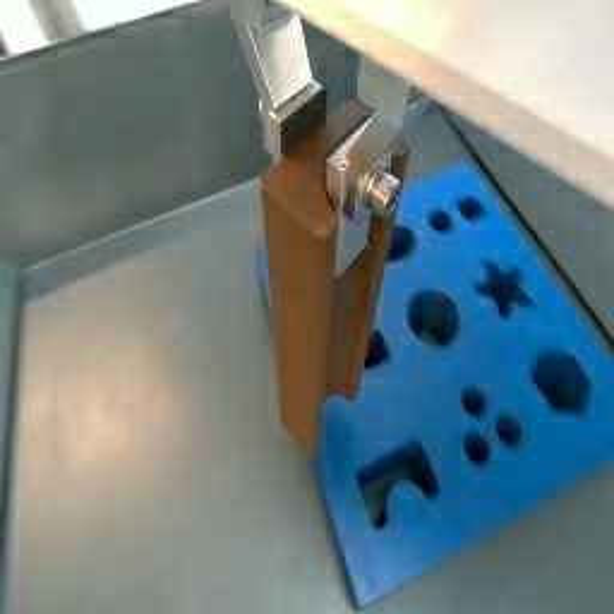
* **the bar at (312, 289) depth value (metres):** 0.132
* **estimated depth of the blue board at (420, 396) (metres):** 0.277
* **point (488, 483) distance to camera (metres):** 0.249
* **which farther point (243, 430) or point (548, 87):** point (243, 430)
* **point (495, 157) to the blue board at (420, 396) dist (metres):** 0.274
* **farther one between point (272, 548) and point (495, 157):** point (495, 157)
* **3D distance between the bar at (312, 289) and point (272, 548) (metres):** 0.210
